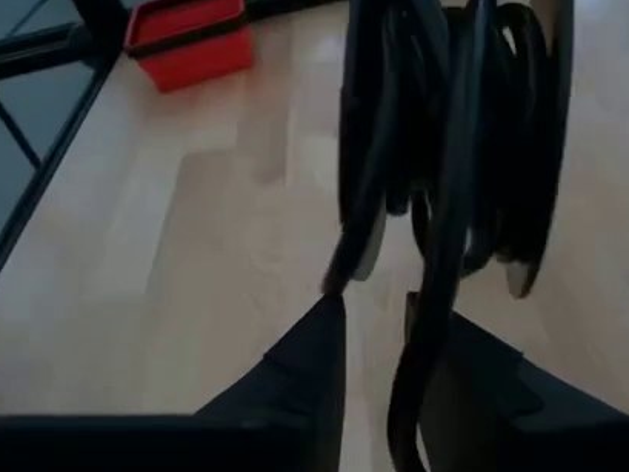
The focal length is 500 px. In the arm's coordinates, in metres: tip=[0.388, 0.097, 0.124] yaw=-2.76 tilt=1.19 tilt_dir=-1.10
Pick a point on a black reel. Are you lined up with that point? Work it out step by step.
Black reel: pixel (455, 88)
Spot straight below the gripper: (377, 312)
Offset right in the image ≈ 0.021 m
Offset up in the image ≈ 0.006 m
Image right, in the arm's axes = (cos(yaw), sin(yaw)) = (cos(-2.76), sin(-2.76)) = (-0.928, -0.372)
Image up, in the arm's axes = (-sin(yaw), cos(yaw)) = (0.372, -0.928)
Move = offset right × image right + offset up × image up = 0.021 × (-0.928, -0.372) + 0.006 × (0.372, -0.928) = (-0.017, -0.013) m
Goal = tip + move = (0.388, 0.097) + (-0.017, -0.013) = (0.371, 0.084) m
Length of the move = √((-0.017)² + (-0.013)²) = 0.021 m
Lined up (within 0.02 m)? 0.021 ≥ 0.02, so no
